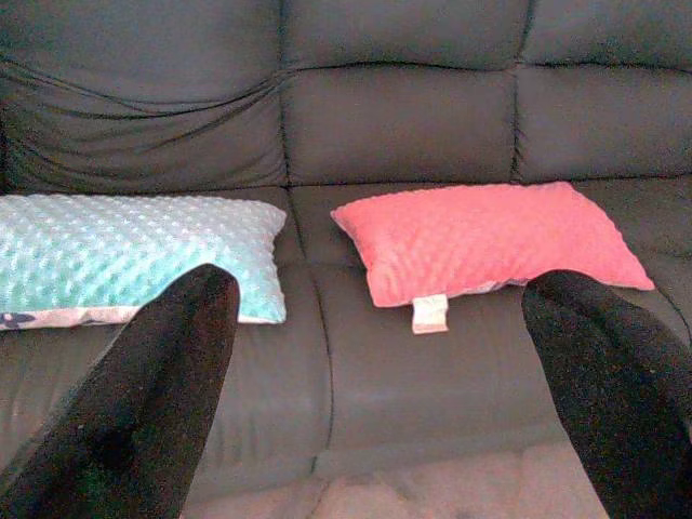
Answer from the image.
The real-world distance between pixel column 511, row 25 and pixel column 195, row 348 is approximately 40.5 inches.
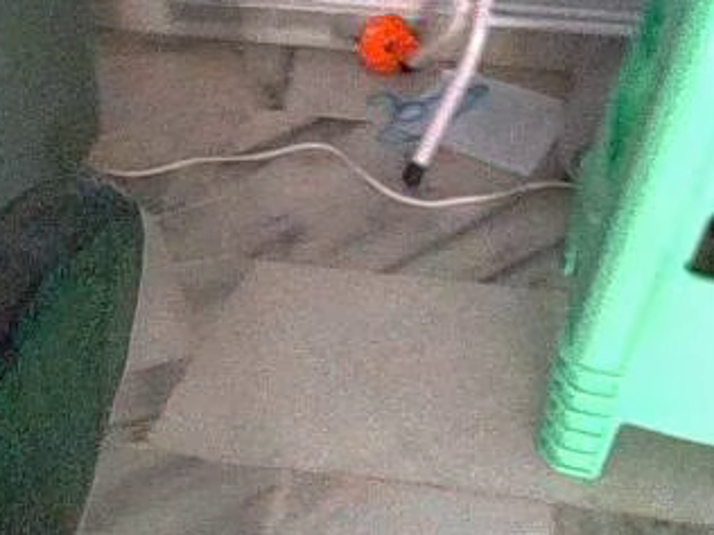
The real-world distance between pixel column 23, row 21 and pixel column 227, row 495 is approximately 19.6 inches.
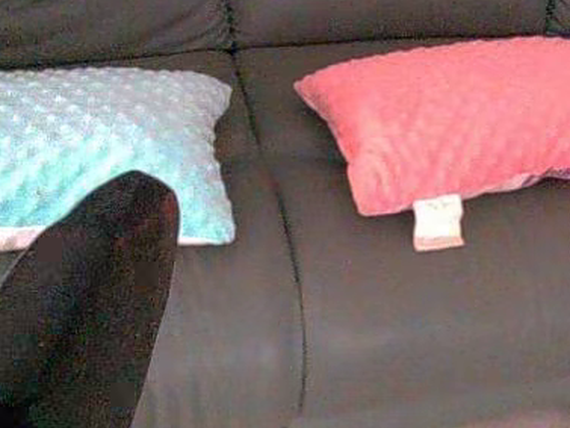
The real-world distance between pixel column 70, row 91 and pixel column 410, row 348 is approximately 15.1 inches.
